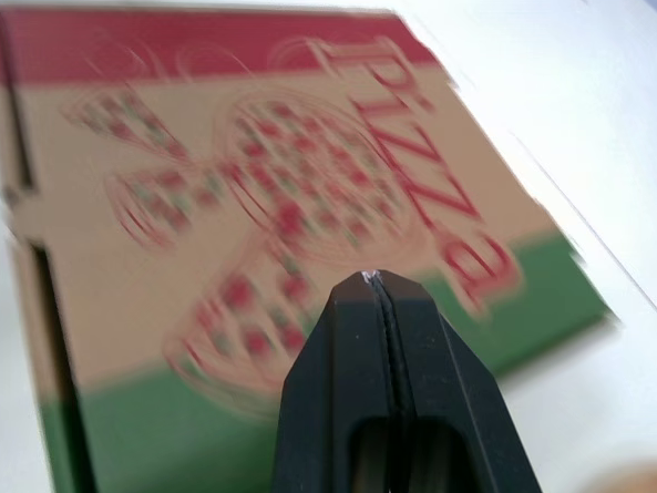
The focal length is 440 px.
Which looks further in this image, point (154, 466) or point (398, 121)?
point (398, 121)

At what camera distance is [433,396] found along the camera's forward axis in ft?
0.197

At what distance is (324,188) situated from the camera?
18.0cm

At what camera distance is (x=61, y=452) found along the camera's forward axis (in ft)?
0.373

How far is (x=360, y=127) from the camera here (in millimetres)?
205

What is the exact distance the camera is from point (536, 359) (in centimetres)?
16.7

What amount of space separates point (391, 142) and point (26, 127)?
0.479 ft

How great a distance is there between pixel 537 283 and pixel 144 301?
15.5cm

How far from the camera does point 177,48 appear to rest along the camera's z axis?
0.195m

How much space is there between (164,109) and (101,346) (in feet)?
0.320

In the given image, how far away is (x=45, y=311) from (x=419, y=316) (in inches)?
4.39

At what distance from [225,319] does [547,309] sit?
0.131 metres

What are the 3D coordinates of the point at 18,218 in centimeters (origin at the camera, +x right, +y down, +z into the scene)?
(-9.6, -0.9, 13.6)

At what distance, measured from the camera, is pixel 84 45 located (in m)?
0.179

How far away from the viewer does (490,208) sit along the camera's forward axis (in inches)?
7.95

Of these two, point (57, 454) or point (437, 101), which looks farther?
point (437, 101)

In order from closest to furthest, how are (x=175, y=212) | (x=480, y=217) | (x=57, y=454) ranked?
1. (x=57, y=454)
2. (x=175, y=212)
3. (x=480, y=217)

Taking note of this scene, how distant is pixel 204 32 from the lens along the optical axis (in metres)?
0.206

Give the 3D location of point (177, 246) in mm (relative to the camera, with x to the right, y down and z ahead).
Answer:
(-51, 0, 148)

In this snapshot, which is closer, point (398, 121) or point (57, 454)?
point (57, 454)

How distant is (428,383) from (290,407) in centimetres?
2.0

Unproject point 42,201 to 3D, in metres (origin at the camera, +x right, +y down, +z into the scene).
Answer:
(-0.092, -0.015, 0.141)

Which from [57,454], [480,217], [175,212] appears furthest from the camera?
[480,217]
